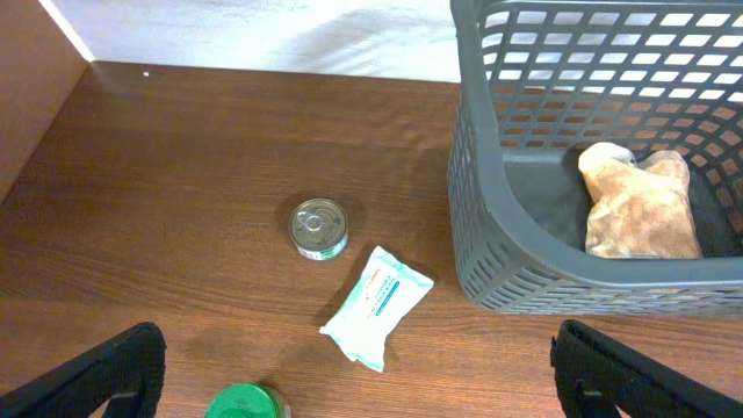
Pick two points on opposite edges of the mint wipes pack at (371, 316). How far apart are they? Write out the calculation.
Real size ≈ 12.5 cm
Opposite edges: (347, 355), (404, 265)
Size in pixels = √((404 - 347)² + (355 - 265)²) = 107 px
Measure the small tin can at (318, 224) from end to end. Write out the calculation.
Real size ≈ 7.9 cm
Opposite edges: (318, 199), (318, 259)
Size in pixels = 259 - 199 = 60 px
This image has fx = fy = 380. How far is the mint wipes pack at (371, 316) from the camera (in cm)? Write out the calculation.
Distance = focal length × real size / size in pixels = 380 × 12.5 / 107 = 44.4 cm
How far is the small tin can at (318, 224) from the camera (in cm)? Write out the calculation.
Distance = focal length × real size / size in pixels = 380 × 7.9 / 60 = 50.0 cm
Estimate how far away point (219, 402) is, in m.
0.337
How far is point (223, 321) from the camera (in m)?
0.456
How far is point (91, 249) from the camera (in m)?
0.497
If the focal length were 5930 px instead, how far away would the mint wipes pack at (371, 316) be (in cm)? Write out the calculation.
Distance = focal length × real size / size in pixels = 5930 × 12.5 / 107 = 692.8 cm
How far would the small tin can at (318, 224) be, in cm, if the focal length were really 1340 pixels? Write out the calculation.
Distance = focal length × real size / size in pixels = 1340 × 7.9 / 60 = 176.4 cm
